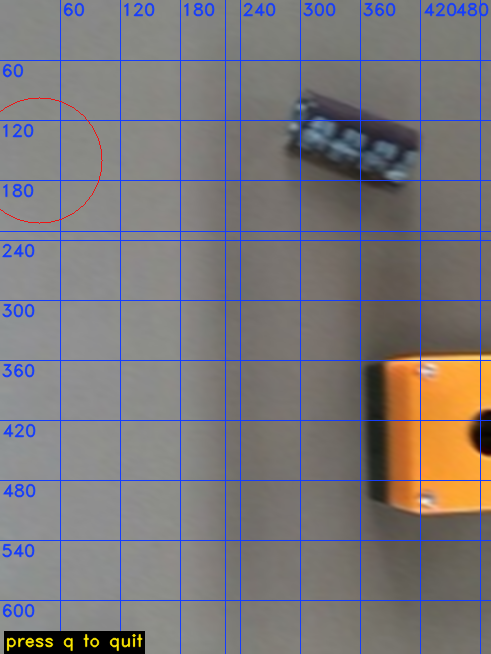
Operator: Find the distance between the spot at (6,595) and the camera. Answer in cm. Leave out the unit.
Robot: 44.9
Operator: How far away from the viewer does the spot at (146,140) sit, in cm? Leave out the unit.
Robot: 48.5
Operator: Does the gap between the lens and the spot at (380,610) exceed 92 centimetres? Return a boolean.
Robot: False
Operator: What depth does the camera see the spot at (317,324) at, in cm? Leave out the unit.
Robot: 49.7
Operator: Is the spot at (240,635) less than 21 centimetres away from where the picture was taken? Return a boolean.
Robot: False
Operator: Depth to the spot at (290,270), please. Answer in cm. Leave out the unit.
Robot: 49.6
